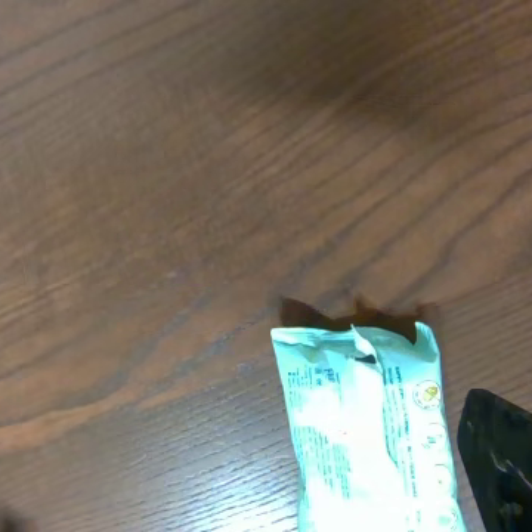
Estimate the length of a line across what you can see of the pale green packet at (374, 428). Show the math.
Actual size ≈ 6.8 cm
Endpoints: (294, 440), (444, 419)
Size in pixels = √((444 − 294)² + (440 − 419)²) = 151 px
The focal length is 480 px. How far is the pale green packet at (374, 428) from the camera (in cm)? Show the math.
Distance from the camera = focal length × actual size ÷ size in pixels = 480 × 6.8 ÷ 151 = 21.6 cm
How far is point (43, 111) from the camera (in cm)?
29.8
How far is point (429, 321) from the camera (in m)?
0.235
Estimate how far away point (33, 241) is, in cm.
29.7
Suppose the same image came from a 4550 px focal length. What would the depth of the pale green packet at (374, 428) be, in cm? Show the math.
Distance from the camera = focal length × actual size ÷ size in pixels = 4550 × 6.8 ÷ 151 = 204.9 cm
